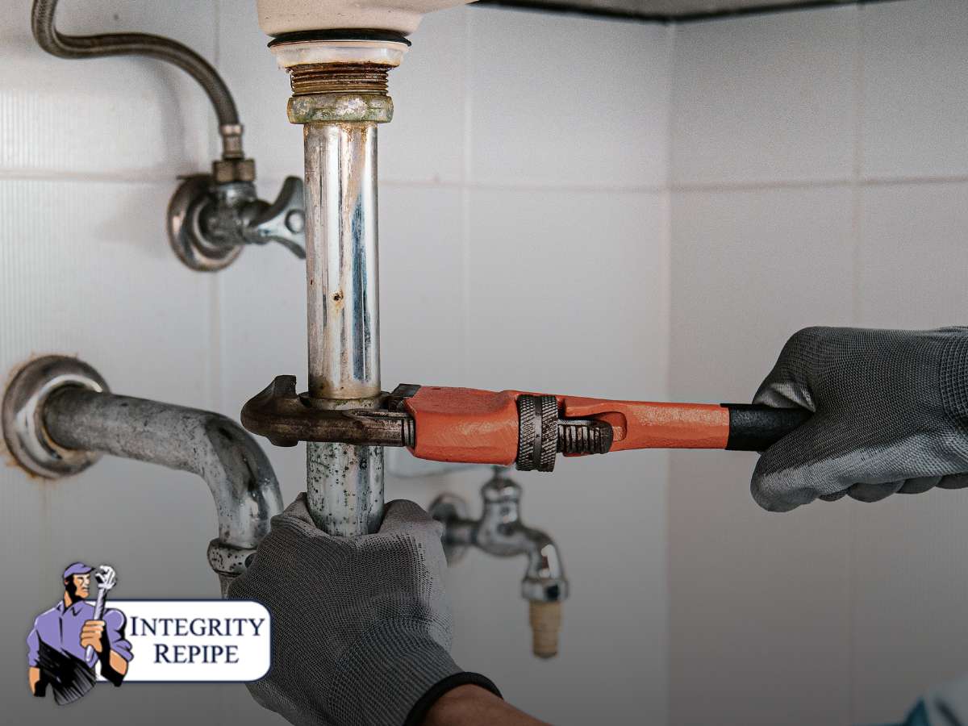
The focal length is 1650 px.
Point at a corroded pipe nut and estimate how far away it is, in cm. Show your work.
Position in the image: (340, 107)
Endpoints: (287, 108), (392, 107)
Span in the image = sqrt((392 - 287)**2 + (108 - 107)**2) = 105 px
Actual span ~ 4.8 cm
Distance from the camera = focal length * actual span / span in the image = 1650 * 4.8 / 105 = 75.4 cm
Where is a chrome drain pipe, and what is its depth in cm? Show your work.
Position in the image: (343, 255)
Endpoints: (339, 30), (347, 533)
Span in the image = sqrt((347 - 339)**2 + (533 - 30)**2) = 503 px
Actual span ~ 23.4 cm
Distance from the camera = focal length * actual span / span in the image = 1650 * 23.4 / 503 = 76.8 cm
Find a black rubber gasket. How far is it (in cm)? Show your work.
Position in the image: (340, 35)
Endpoints: (272, 39), (403, 35)
Span in the image = sqrt((403 - 272)**2 + (39 - 35)**2) = 131 px
Actual span ~ 6.0 cm
Distance from the camera = focal length * actual span / span in the image = 1650 * 6.0 / 131 = 75.6 cm
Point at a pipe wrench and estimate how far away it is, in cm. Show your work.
Position in the image: (513, 422)
Endpoints: (242, 418), (803, 422)
Span in the image = sqrt((803 - 242)**2 + (422 - 418)**2) = 561 px
Actual span ~ 25.8 cm
Distance from the camera = focal length * actual span / span in the image = 1650 * 25.8 / 561 = 75.9 cm
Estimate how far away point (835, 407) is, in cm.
79.8
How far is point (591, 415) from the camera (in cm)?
77.3
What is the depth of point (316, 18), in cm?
73.7
